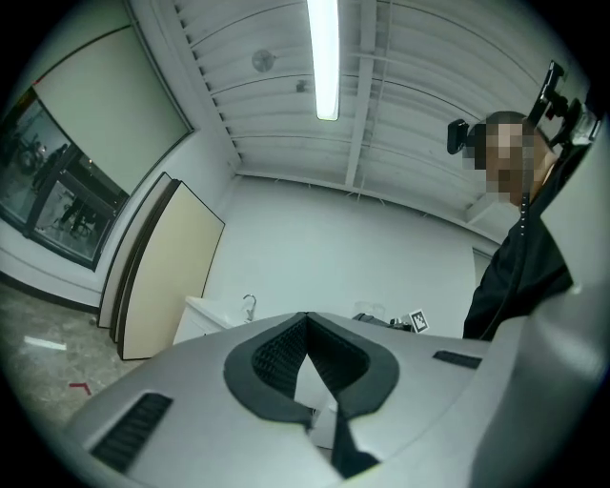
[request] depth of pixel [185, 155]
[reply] 1.408 m from the camera.
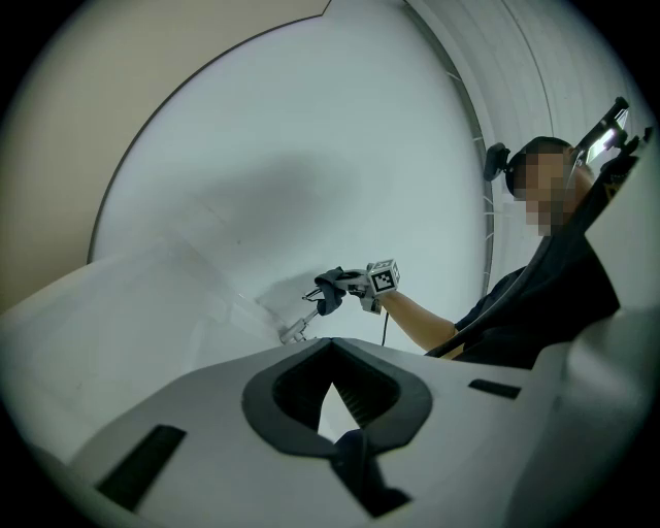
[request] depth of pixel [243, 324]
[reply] 0.424 m from the camera.
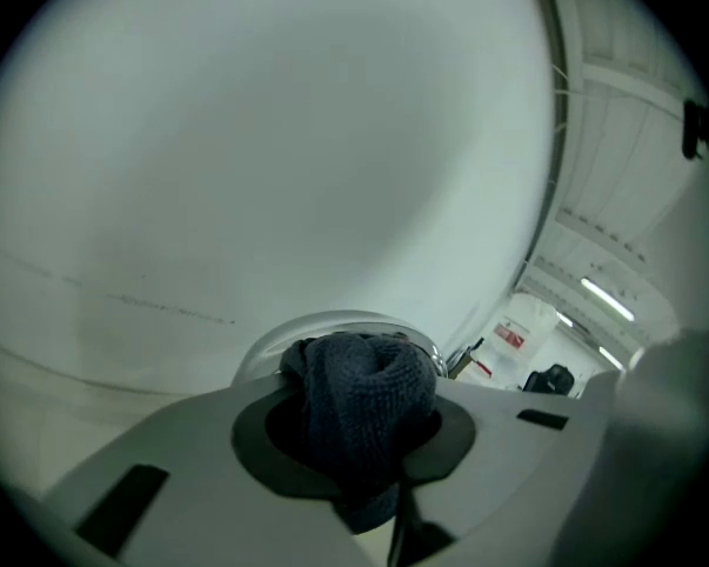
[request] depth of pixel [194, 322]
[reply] 0.124 m from the camera.
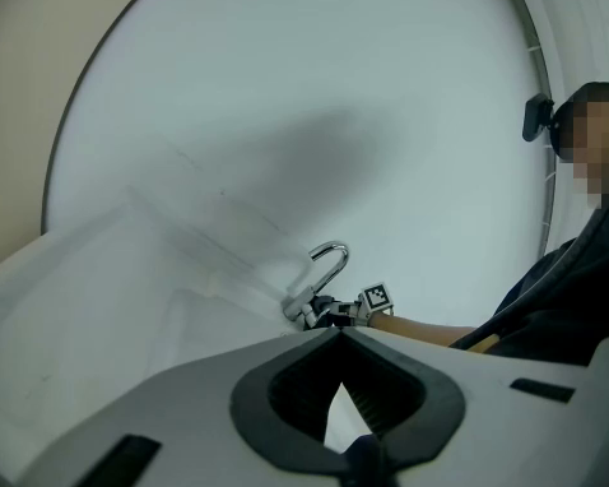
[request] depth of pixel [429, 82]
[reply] 0.398 m from the camera.
